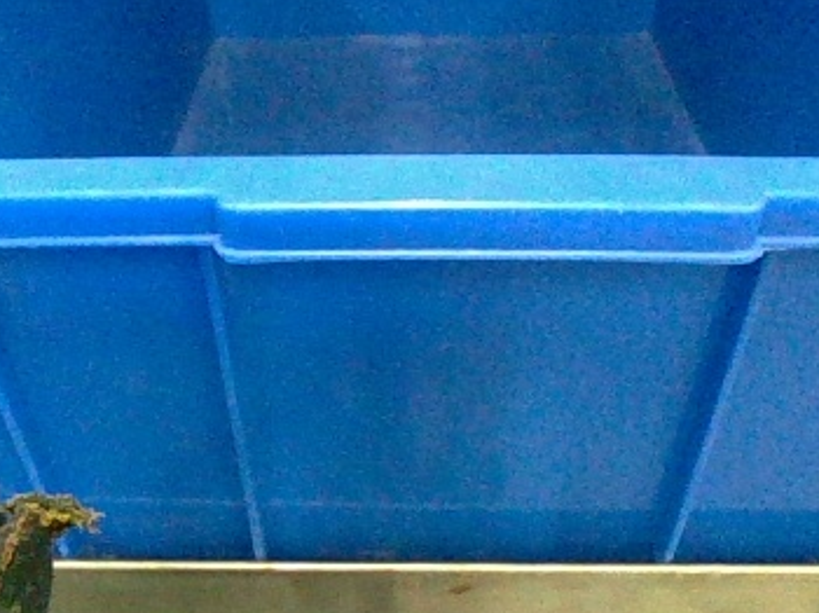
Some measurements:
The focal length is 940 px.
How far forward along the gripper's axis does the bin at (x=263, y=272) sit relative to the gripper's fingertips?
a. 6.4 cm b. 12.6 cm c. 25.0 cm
b.
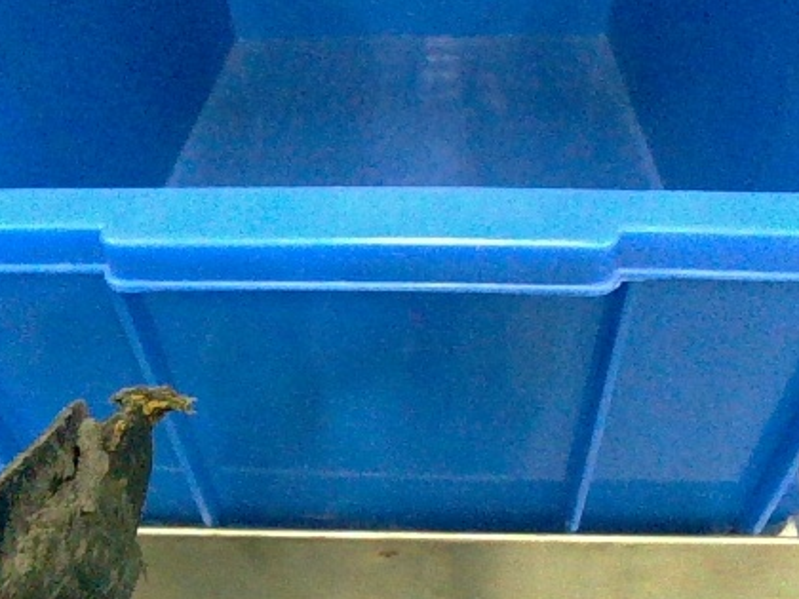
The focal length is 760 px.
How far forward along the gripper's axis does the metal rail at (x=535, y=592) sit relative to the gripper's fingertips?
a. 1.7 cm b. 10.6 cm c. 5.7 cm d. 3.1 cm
b.
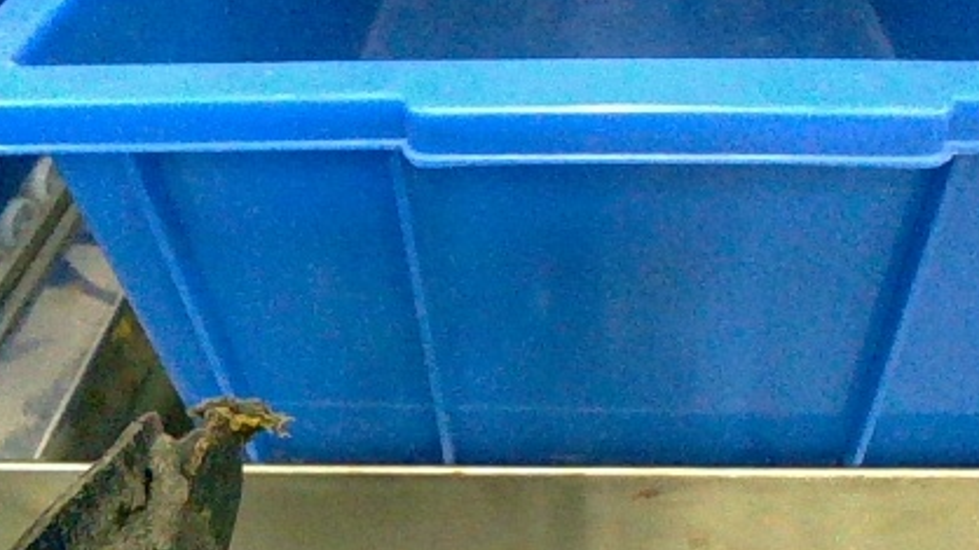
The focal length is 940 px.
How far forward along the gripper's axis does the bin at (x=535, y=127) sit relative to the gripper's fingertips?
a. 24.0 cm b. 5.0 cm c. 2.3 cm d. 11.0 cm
d.
